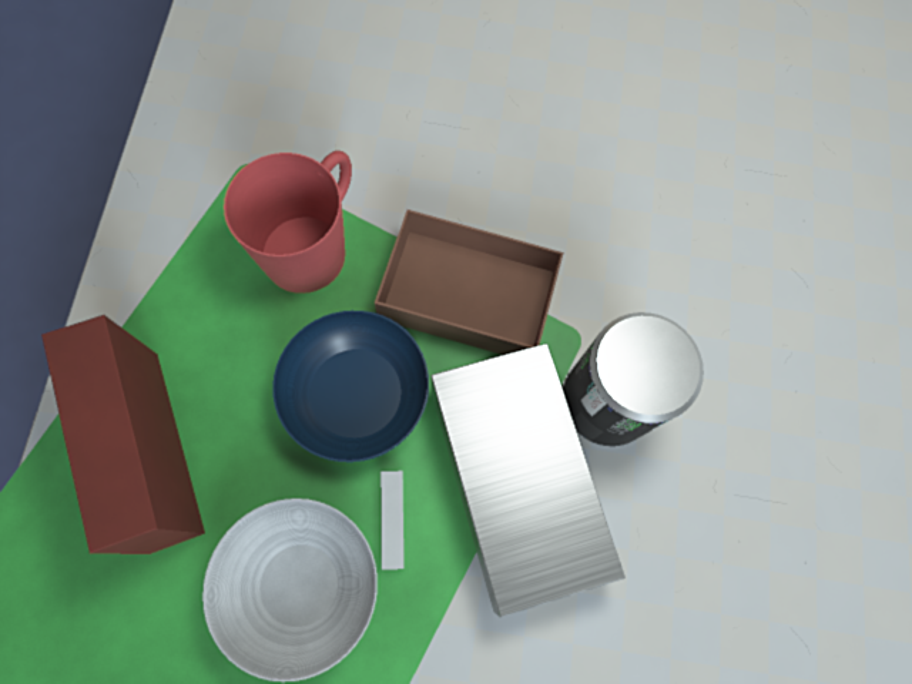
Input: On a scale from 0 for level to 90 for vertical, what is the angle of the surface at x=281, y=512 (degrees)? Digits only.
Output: 51
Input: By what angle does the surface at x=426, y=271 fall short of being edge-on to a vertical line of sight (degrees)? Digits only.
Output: 90
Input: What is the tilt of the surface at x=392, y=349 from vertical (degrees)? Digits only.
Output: 49
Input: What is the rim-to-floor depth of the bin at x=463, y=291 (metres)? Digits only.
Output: 0.037
